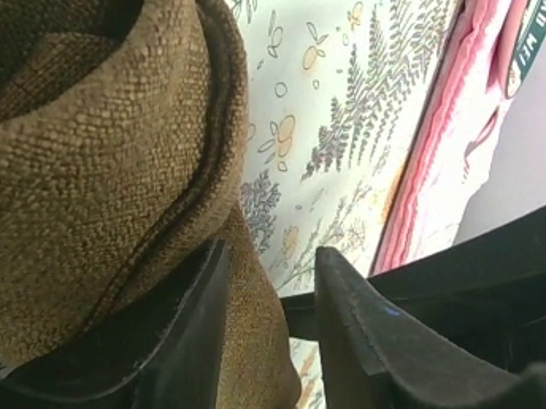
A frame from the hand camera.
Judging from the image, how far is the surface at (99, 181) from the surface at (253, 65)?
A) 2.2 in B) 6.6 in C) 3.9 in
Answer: C)
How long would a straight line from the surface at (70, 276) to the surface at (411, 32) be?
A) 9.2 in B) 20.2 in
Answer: A)
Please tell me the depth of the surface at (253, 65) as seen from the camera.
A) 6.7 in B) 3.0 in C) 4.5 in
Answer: A)
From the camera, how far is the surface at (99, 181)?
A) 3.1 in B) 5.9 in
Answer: A)
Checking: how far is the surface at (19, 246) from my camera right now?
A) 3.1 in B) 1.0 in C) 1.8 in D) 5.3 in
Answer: A)
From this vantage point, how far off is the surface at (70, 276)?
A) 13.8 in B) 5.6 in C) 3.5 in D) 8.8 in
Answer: C)
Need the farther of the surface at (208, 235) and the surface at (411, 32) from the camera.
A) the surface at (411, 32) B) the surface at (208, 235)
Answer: A)
